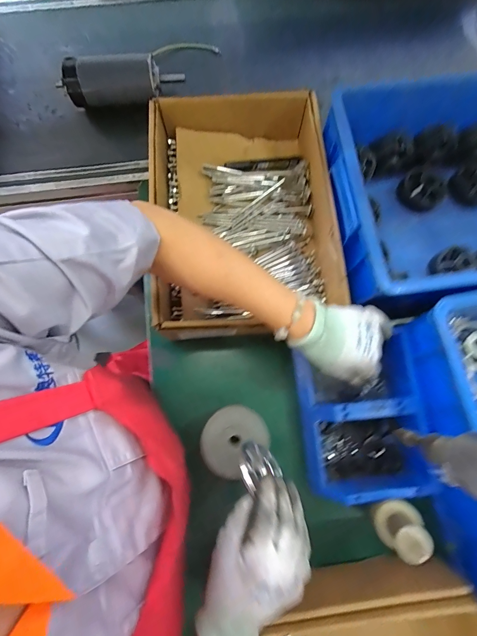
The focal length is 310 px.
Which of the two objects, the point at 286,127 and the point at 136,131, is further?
the point at 136,131

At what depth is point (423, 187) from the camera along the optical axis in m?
0.51

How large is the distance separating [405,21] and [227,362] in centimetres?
101.4

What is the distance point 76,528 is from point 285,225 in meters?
0.45

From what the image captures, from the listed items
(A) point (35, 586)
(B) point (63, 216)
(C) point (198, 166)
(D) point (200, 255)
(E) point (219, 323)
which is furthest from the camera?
(C) point (198, 166)

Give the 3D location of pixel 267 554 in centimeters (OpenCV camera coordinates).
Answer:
(2.6, 20.8, 27.1)

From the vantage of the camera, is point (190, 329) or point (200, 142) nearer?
point (190, 329)

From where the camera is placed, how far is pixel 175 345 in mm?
495

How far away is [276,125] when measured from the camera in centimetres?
52.1

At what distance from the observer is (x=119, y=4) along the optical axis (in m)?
0.69

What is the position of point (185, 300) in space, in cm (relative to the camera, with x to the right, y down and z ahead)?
(-8.1, -2.6, 46.9)

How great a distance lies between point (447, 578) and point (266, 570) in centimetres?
24.6

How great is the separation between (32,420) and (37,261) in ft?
0.35

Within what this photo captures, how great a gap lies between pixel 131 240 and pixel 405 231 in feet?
1.59

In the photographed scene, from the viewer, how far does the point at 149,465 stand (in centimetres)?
25.6

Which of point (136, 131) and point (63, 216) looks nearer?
point (63, 216)

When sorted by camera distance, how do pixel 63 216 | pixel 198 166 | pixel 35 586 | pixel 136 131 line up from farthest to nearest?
pixel 136 131
pixel 198 166
pixel 63 216
pixel 35 586

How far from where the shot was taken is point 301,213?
1.670 ft

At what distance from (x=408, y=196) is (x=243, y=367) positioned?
0.41m

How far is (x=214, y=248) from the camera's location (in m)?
0.31

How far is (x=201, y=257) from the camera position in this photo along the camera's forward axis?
0.31m

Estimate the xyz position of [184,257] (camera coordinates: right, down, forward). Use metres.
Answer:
(-0.055, -0.061, 0.310)

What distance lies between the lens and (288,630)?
324 millimetres
